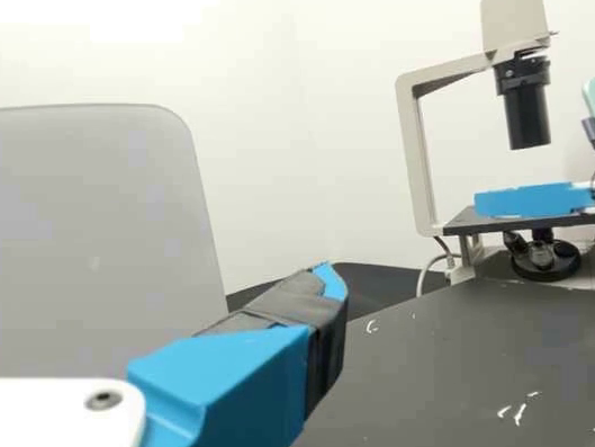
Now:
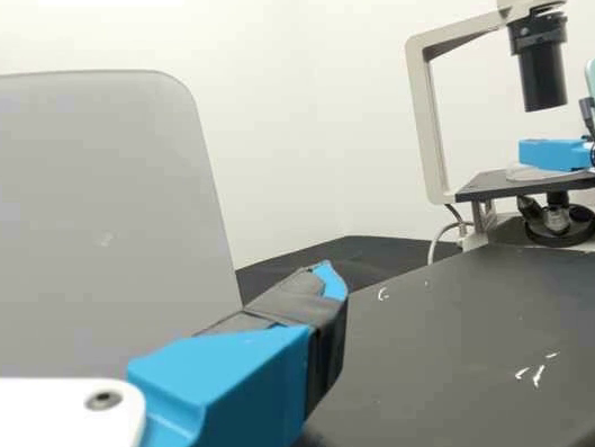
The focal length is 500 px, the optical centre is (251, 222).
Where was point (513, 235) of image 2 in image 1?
[499, 269]
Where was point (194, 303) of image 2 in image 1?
[183, 332]
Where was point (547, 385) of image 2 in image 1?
[528, 424]
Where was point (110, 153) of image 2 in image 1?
[105, 182]
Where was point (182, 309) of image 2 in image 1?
[171, 337]
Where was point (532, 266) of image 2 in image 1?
[517, 302]
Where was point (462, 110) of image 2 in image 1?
[451, 145]
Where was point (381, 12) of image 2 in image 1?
[373, 49]
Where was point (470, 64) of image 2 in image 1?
[459, 101]
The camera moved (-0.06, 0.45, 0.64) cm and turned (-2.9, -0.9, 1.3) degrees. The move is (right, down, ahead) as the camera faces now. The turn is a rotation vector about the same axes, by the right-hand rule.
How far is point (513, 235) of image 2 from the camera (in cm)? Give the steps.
Same point in image 1: (499, 269)
Lens distortion: small
Corrected for the turn = (499, 269) rotated by (2.9, 0.9, -1.3) degrees = (509, 238)
Disparity in x = 509 - 513 = -4 px, too small to triangulate
Depth: about 60.4 cm
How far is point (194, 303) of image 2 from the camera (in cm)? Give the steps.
Same point in image 1: (183, 332)
Lens distortion: small
Corrected for the turn = (183, 332) rotated by (2.9, 0.9, -1.3) degrees = (194, 307)
Disparity in y = 307 - 303 = 4 px, too small to triangulate
Depth: about 43.6 cm
